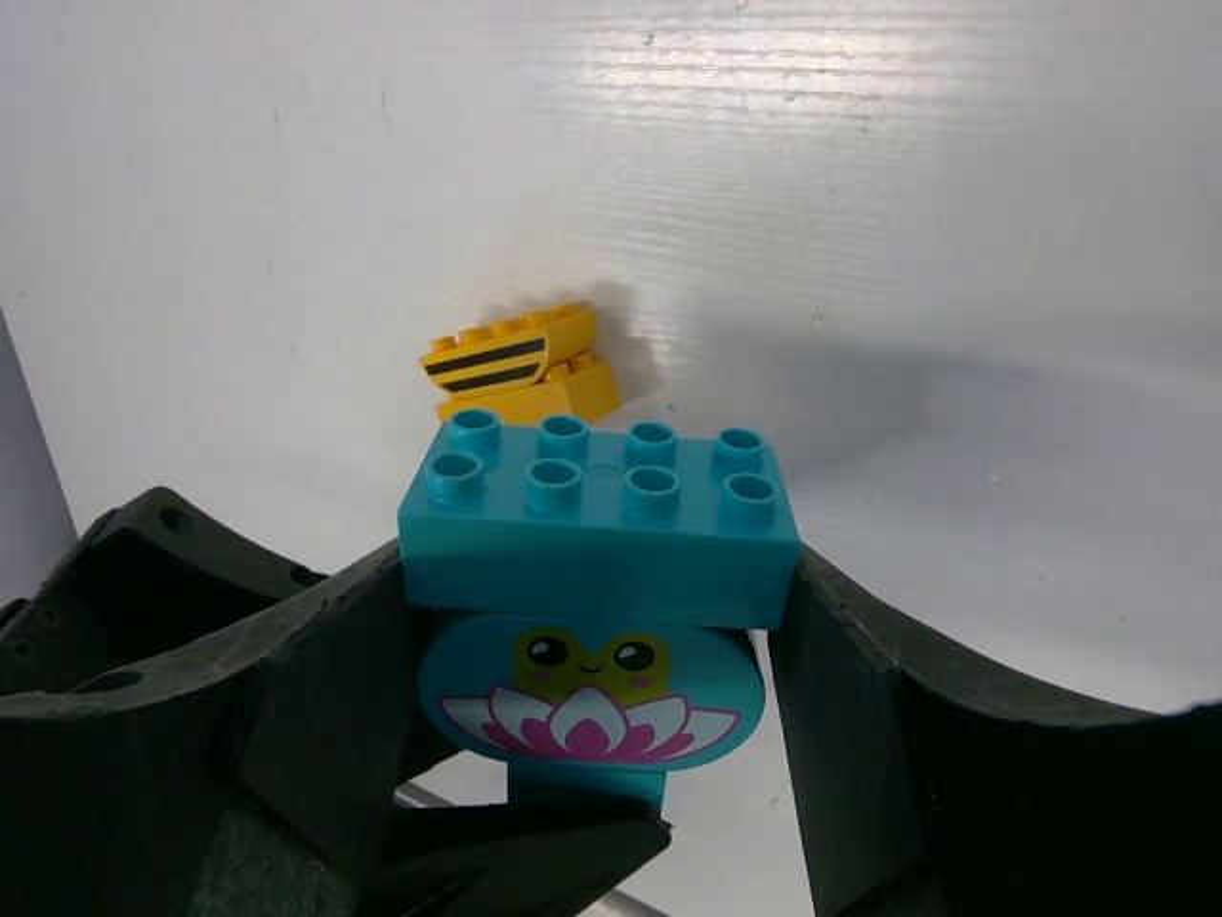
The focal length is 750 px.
How long is the cyan lego located at x=558, y=516 at its longest point? Measure in centimeters. Round it. Just the number. 6
Which has the larger distance to the camera, the yellow lego located at x=524, y=367 or the cyan lego located at x=558, y=516? yellow lego
distance from the cyan lego located at x=558, y=516 to the yellow lego located at x=524, y=367? Measure in centimeters. Round it. Just the number. 15
